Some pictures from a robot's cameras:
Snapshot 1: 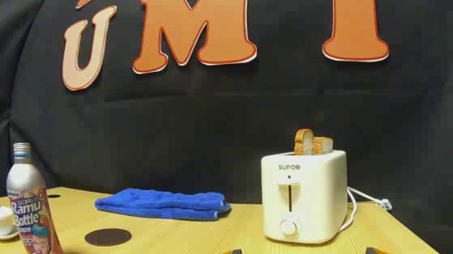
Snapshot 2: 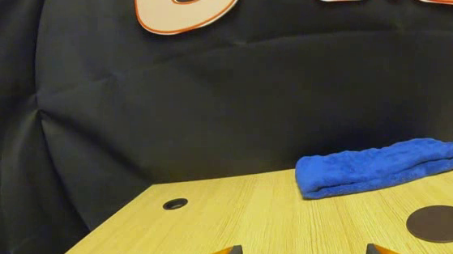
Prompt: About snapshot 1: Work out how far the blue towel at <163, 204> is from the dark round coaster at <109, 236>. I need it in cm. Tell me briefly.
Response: 17.6cm

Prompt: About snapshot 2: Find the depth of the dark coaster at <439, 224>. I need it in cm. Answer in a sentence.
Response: The dark coaster at <439, 224> sits about 21.8cm away.

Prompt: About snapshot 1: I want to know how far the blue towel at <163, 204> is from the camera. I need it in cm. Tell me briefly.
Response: Around 58.7cm.

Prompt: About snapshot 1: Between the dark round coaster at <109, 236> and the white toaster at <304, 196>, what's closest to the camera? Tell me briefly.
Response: Looks like the white toaster.

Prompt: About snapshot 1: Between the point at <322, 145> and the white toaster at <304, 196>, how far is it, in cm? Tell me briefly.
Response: About 12.7cm, straight-line.

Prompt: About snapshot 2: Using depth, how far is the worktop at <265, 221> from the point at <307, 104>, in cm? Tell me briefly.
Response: About 29.5cm, straight-line.

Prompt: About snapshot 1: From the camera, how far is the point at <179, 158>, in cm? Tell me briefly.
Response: Maybe 71.6cm.

